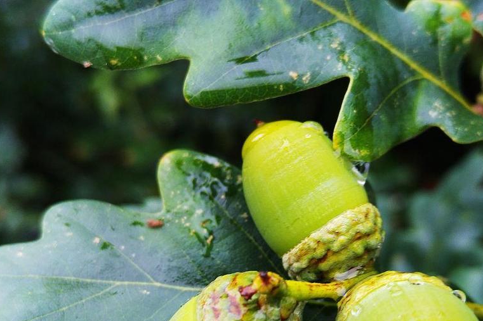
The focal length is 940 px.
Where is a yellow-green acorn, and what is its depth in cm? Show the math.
Location: (308, 202)
Edge pixels: (261, 125), (349, 275)
Apparent span = √((349 − 261)² + (275 − 125)²) = 174 px
Physical span ≈ 2.6 cm
Distance = focal length × physical span ÷ apparent span = 940 × 2.6 ÷ 174 = 14.0 cm
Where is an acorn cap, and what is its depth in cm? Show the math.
Location: (375, 285)
Edge pixels: (338, 309), (437, 277)
Apparent span = √((437 − 338)² + (309 − 277)²) = 104 px
Physical span ≈ 1.5 cm
Distance = focal length × physical span ÷ apparent span = 940 × 1.5 ÷ 104 = 13.6 cm
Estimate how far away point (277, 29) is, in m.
0.15
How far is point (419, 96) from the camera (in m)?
0.16
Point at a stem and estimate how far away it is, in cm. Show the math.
Location: (323, 289)
Edge pixels: (285, 293), (375, 273)
Apparent span = √((375 − 285)² + (293 − 273)²) = 92 px
Physical span ≈ 1.3 cm
Distance = focal length × physical span ÷ apparent span = 940 × 1.3 ÷ 92 = 13.3 cm
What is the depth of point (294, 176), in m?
0.14
